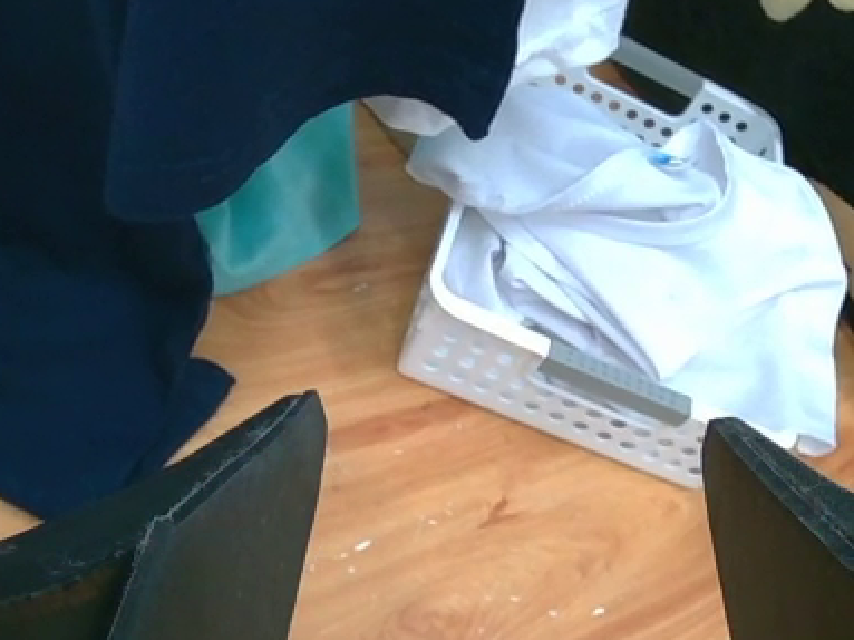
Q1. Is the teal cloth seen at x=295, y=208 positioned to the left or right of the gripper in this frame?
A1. Left.

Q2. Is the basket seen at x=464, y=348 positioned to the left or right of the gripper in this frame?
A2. Left.

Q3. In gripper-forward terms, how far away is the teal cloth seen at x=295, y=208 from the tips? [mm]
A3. Approx. 280 millimetres.

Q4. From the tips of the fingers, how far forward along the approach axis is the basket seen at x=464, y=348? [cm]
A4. Approx. 18.6 centimetres.

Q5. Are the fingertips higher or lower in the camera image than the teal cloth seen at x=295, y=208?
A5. Lower.

